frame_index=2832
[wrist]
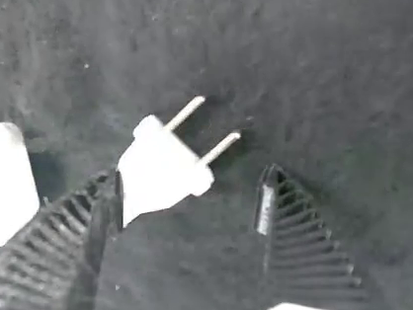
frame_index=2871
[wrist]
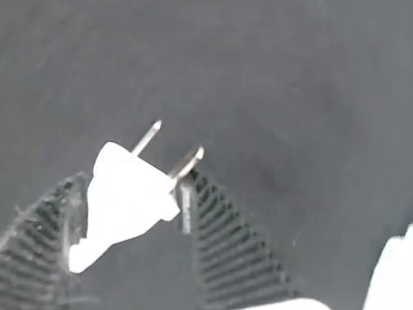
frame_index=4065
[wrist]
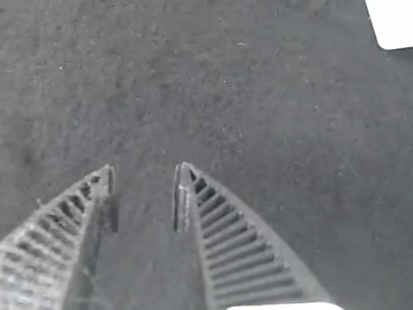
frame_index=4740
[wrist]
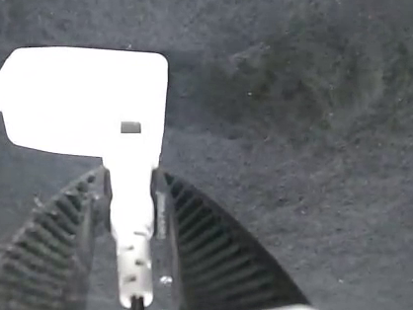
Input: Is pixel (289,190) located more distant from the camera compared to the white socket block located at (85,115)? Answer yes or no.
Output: yes
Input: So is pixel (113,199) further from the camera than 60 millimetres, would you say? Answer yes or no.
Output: yes
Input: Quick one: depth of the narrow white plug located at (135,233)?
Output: Around 122 millimetres.
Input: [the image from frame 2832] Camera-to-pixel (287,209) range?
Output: 110 millimetres.
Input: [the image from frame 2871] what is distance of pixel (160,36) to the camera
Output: 174 millimetres from the camera.
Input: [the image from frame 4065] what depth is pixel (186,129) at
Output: Somewhere near 187 millimetres.
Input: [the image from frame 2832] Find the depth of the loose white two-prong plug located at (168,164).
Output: The depth is 119 millimetres.
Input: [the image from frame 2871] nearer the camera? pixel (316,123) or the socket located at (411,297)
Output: Pixel (316,123) is in front.
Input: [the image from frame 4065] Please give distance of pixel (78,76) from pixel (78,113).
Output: My estimate is 18 millimetres.
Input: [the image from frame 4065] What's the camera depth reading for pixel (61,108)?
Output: Pixel (61,108) sits about 190 millimetres away.
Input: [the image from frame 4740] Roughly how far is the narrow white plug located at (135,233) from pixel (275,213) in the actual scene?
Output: I'd say 77 millimetres.
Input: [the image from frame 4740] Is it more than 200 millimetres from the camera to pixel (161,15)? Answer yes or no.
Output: no
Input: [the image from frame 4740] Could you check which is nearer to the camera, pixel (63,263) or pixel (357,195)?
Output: That's pixel (63,263).
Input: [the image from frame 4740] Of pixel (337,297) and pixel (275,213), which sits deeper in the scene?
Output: It would be pixel (337,297).
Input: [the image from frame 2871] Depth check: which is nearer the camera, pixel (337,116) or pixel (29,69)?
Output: Going with pixel (29,69).
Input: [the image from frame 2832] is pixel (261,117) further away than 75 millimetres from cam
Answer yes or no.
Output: yes
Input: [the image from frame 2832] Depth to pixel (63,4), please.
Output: Looks like 113 millimetres.
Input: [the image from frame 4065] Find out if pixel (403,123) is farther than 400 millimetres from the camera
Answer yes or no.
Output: no
